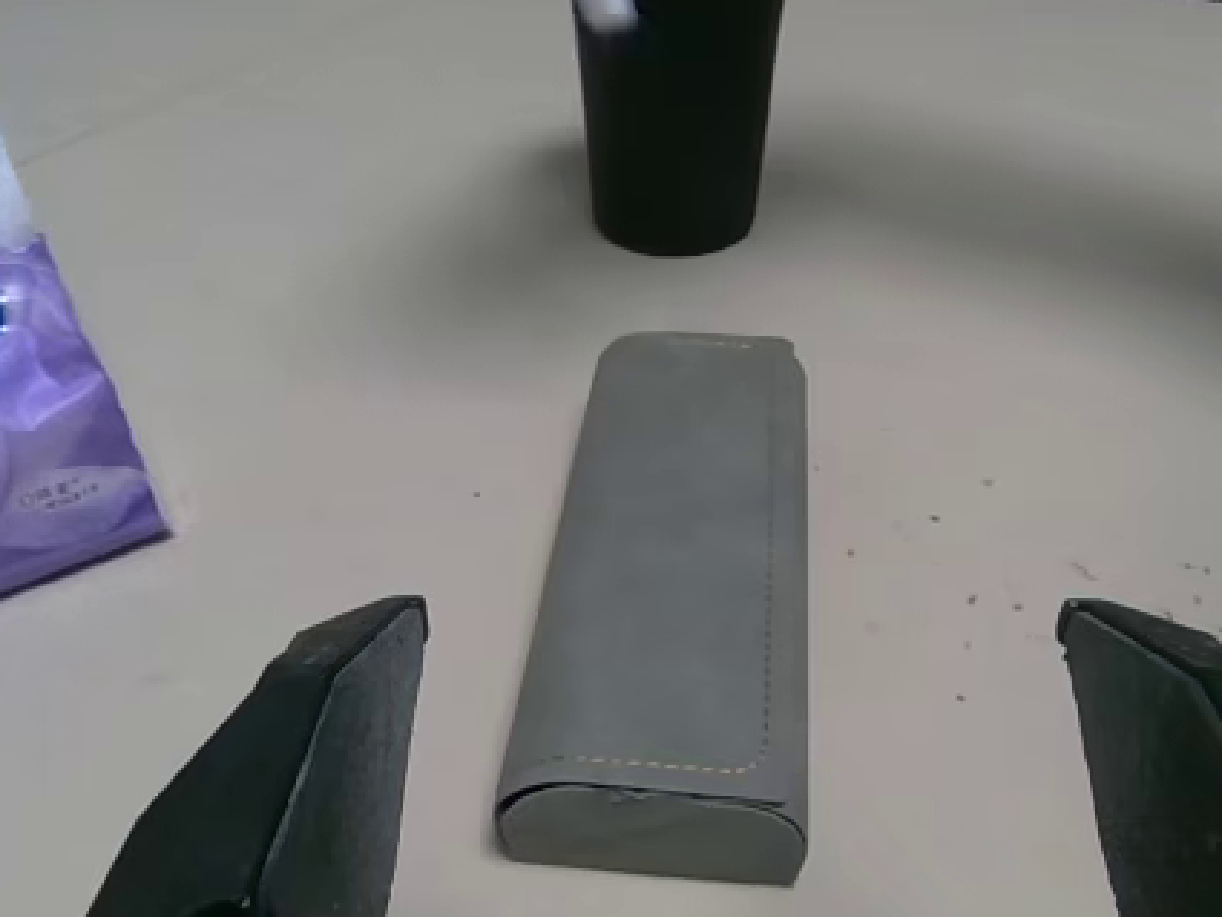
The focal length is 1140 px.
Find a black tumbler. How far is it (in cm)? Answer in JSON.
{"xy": [674, 90], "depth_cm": 35.7}
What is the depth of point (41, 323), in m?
0.251
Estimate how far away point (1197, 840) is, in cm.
9.2
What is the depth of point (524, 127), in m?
0.483
